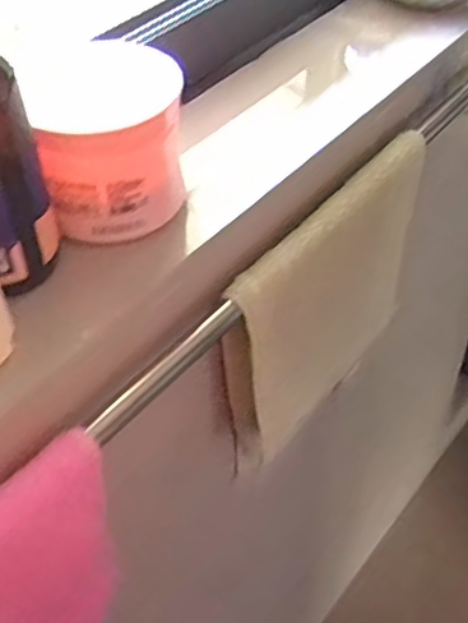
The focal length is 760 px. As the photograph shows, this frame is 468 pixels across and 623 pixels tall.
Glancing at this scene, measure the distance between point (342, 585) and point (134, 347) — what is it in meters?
1.267

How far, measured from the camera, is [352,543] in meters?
1.586

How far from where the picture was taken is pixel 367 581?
1.616 metres

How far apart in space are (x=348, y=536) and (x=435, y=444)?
0.941 ft

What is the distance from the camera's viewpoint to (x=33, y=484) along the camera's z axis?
1.371ft

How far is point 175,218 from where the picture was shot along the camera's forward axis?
0.504 meters

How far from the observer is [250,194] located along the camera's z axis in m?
1.187

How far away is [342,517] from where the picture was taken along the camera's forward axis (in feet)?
5.156

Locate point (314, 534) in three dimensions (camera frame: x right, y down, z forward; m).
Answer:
(0.172, 0.476, 1.590)

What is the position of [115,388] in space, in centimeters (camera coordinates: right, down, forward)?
(-8.4, 5.5, 53.8)

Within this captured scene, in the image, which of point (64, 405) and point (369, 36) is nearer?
point (64, 405)

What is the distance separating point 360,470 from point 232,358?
1052 mm

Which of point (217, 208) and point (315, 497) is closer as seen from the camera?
point (217, 208)

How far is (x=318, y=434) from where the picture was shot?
1515 millimetres

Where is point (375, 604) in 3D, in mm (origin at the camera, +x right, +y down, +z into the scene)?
(310, 641, 1618)

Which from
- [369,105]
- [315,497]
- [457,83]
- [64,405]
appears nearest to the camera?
[64,405]

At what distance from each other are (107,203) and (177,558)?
129.4 cm

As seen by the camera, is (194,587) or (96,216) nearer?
(96,216)

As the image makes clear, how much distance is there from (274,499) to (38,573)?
46.40 inches

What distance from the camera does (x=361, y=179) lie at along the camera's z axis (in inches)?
22.97

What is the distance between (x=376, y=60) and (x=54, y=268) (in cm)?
42.0

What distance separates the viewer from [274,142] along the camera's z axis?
105.7cm

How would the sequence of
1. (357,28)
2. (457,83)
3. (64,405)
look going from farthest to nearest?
(357,28) > (457,83) > (64,405)
